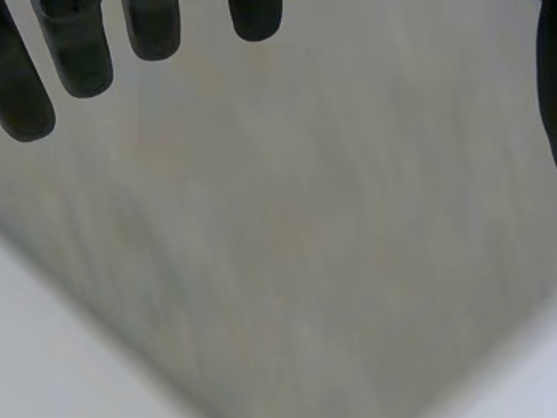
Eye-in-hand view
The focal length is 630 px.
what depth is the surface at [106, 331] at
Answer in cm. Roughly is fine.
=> 65 cm from the camera.
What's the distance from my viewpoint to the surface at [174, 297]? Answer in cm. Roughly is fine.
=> The camera is 65 cm from the surface at [174, 297].
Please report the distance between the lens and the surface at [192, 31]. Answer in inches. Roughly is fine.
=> Its depth is about 25 in.
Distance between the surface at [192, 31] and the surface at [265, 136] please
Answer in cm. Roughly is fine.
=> Around 12 cm, point to point.
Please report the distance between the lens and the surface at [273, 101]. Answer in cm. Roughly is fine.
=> Estimated at 63 cm.
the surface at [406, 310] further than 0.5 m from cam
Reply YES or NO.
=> YES
